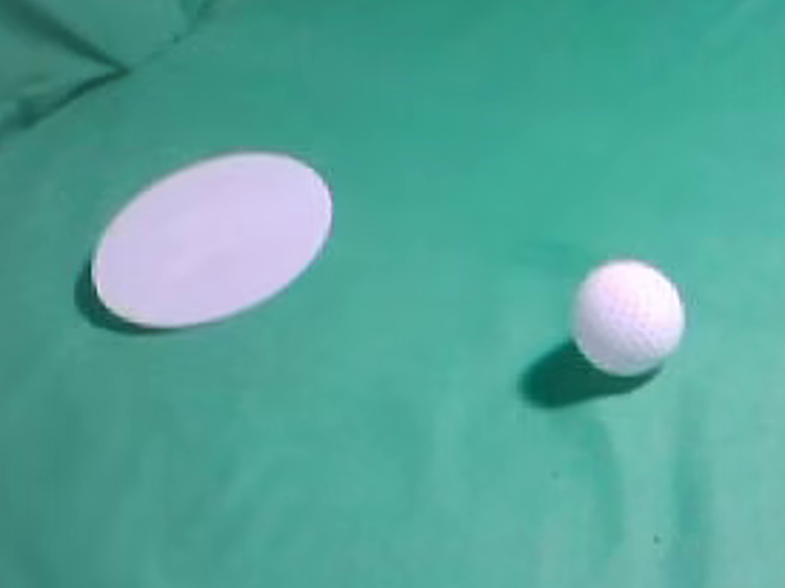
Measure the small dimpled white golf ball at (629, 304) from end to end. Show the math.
Actual span ~ 4.1 cm
Edges: (629, 261), (629, 375)
Span in pixels = 375 - 261 = 114 px
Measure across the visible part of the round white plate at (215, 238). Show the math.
Actual span ~ 12.1 cm
Edges: (99, 288), (327, 191)
Span in pixels = sqrt((327 - 99)**2 + (288 - 191)**2) = 248 px
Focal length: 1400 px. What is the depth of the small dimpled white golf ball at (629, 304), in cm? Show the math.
Distance = focal length * actual span / span in pixels = 1400 * 4.1 / 114 = 50.4 cm
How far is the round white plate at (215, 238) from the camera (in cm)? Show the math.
Distance = focal length * actual span / span in pixels = 1400 * 12.1 / 248 = 68.3 cm
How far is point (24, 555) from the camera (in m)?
0.555
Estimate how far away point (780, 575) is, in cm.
42.4
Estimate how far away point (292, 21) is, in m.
0.895
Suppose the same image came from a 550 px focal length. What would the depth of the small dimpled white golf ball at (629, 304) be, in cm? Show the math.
Distance = focal length * actual span / span in pixels = 550 * 4.1 / 114 = 19.8 cm
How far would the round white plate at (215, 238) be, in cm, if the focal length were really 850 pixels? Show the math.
Distance = focal length * actual span / span in pixels = 850 * 12.1 / 248 = 41.5 cm
